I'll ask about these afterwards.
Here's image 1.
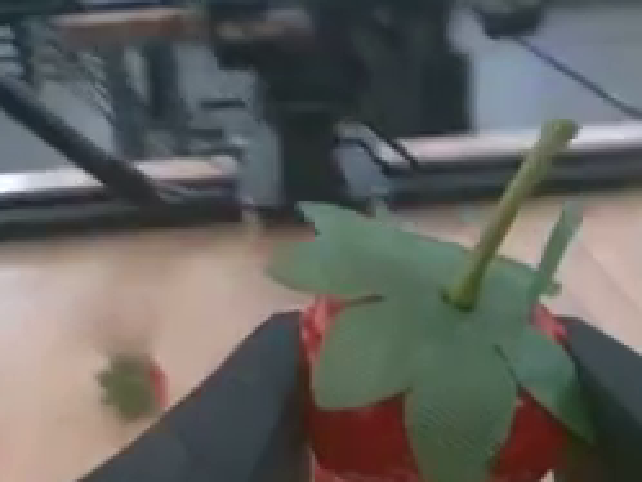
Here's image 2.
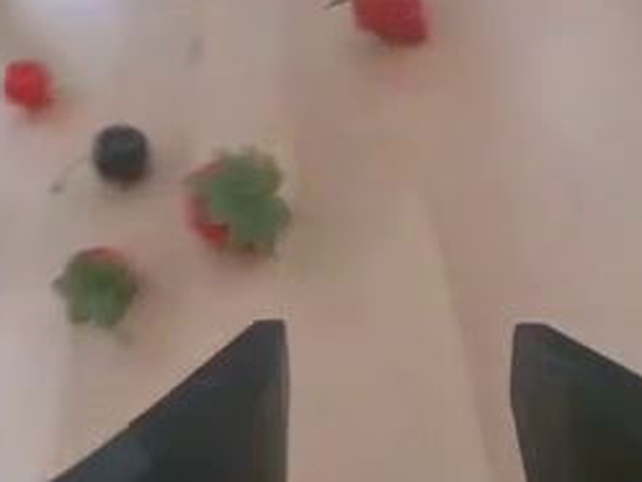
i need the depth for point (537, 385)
Approx. 3.8 inches
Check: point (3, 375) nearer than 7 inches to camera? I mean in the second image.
No
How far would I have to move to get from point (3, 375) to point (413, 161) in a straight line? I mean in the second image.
Approx. 6.9 inches
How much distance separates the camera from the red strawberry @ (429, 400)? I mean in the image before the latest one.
Approx. 3.4 inches
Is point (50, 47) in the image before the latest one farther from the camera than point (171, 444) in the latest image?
Yes
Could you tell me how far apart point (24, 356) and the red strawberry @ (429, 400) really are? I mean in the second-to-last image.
Approx. 19.8 inches
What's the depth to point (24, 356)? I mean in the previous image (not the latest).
Approx. 21.4 inches
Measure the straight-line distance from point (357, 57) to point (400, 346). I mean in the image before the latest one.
Approx. 14.7 inches
